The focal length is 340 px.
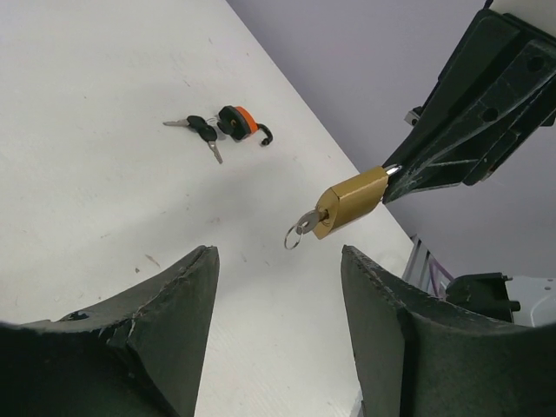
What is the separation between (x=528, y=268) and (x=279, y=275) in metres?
0.542

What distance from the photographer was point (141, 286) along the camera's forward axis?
0.316 feet

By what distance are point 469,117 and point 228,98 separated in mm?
359

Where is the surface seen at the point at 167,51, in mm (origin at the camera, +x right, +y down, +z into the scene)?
(-148, -214, 451)

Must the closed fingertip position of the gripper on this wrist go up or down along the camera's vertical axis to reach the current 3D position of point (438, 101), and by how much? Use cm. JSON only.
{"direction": "up", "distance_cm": 8.9}

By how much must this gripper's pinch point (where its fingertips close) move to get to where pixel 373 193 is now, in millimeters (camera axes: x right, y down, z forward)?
(57, -29, 55)

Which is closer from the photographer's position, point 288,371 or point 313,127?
point 288,371

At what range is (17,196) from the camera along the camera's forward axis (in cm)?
23.6

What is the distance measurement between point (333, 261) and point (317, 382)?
165 millimetres

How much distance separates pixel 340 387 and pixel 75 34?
0.460 metres

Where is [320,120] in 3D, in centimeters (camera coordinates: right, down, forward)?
(8.9, -19.4, 72.2)

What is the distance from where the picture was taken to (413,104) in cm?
63.3

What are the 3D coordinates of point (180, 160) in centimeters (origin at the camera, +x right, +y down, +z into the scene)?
(-10.4, -5.5, 36.2)

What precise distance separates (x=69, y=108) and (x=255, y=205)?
0.687ft

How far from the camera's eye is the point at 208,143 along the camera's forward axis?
0.406 m

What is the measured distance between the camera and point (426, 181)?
0.802ft

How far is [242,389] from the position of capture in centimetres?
27.3

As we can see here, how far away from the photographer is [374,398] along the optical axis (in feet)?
0.309

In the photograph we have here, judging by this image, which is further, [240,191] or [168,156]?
[240,191]

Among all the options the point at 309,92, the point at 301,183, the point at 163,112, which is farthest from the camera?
the point at 309,92

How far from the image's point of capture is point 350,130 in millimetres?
702

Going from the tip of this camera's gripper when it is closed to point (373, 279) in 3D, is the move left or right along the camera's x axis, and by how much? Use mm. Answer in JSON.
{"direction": "right", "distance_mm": 28}

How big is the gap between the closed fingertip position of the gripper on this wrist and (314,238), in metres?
0.308

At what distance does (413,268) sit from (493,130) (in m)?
0.432

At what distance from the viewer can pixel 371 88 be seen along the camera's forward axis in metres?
0.656

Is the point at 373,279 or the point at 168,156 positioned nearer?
the point at 373,279

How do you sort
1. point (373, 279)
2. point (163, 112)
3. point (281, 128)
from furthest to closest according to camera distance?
point (281, 128) > point (163, 112) > point (373, 279)
